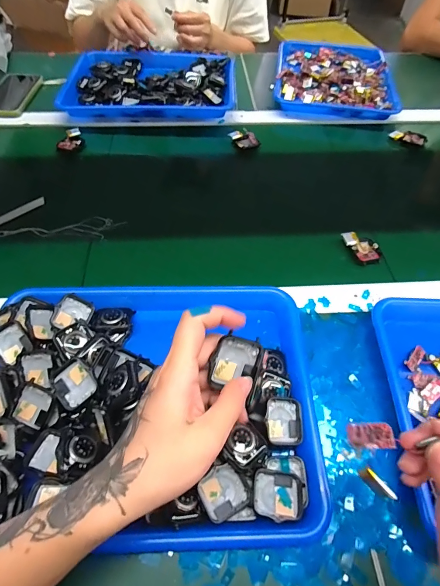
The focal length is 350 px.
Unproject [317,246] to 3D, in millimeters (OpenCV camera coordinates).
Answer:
(146, -70, 518)

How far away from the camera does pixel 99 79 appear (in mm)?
673

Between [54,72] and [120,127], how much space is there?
0.285m

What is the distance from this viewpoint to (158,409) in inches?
8.60

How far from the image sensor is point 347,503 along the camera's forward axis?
31.1cm

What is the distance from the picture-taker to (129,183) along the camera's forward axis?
888mm

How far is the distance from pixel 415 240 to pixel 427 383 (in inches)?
43.25

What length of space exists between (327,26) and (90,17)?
151.2 cm

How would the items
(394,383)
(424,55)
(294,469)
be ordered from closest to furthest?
(294,469) < (394,383) < (424,55)

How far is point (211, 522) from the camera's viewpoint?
0.942 feet

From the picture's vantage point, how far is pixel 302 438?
1.073ft

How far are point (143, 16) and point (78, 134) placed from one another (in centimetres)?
31.3

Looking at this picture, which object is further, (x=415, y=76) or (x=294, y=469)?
(x=415, y=76)

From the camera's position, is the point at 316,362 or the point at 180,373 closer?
the point at 180,373

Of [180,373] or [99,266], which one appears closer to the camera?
[180,373]

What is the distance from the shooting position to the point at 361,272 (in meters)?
0.496

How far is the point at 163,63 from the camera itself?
0.764 m

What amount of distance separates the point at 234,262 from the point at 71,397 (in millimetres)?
315

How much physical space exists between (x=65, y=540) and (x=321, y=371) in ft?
0.906

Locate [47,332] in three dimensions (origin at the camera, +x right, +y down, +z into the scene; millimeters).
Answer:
(-188, 42, 376)

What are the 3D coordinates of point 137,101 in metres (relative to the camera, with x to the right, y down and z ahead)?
(-0.154, -0.356, 0.643)

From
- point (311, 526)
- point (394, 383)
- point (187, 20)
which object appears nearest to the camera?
point (311, 526)

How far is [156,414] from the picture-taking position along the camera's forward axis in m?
0.218
